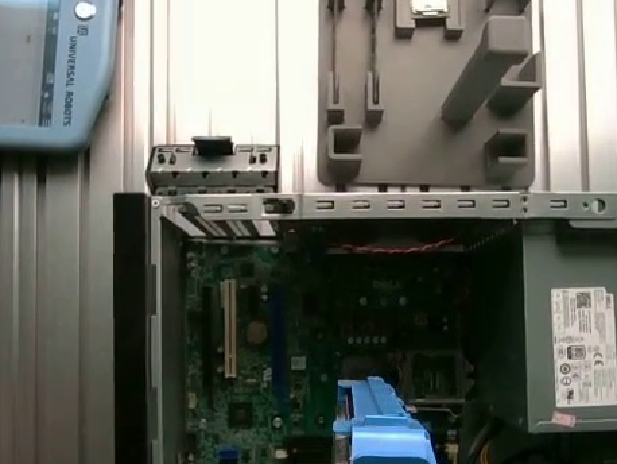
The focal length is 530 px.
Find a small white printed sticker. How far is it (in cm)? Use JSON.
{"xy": [582, 310], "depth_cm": 34.7}
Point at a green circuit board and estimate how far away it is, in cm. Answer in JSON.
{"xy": [283, 323], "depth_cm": 47.4}
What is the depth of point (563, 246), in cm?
34.8
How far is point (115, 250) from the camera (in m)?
0.319
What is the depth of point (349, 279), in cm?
48.0
